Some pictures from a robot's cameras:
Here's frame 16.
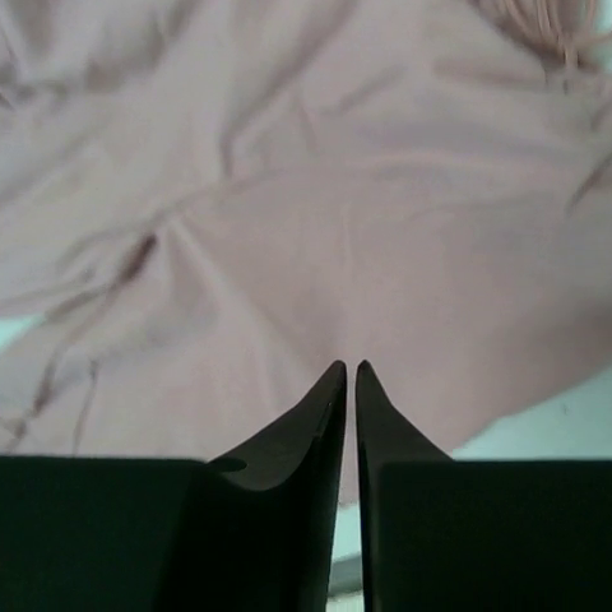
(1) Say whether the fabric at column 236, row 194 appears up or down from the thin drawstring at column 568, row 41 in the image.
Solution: Down
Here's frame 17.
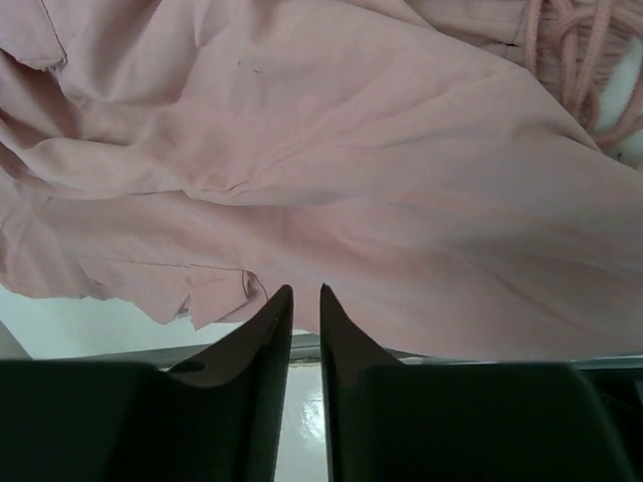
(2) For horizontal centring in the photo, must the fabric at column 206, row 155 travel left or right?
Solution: Right
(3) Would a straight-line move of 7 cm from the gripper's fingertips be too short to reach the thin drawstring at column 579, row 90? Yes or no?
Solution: Yes
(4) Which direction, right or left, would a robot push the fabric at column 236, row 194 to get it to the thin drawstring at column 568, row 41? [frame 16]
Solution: Right
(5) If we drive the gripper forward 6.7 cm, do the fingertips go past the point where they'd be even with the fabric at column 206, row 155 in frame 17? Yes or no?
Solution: No
